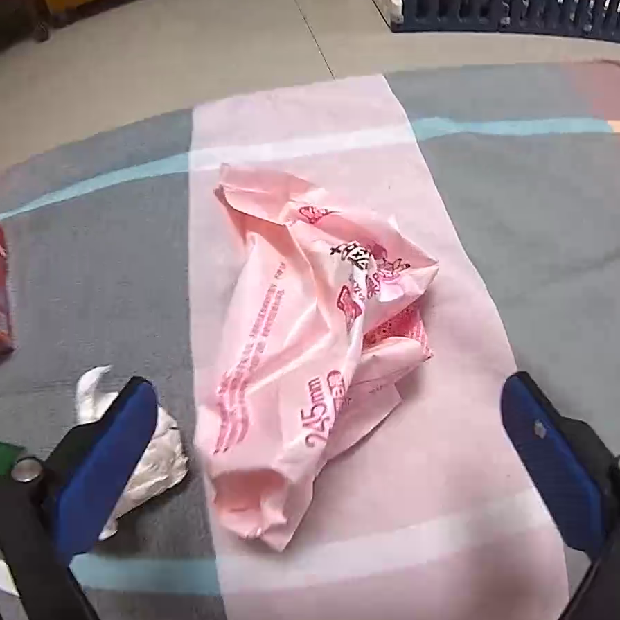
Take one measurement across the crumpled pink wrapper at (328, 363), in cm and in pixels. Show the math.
Physical size ≈ 6.4 cm
Edges: (216, 354), (414, 371)
Size in the image = sqrt((414 - 216)^2 + (371 - 354)^2) = 199 px
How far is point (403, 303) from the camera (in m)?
0.143
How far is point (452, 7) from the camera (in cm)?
115.4
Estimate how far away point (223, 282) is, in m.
0.188
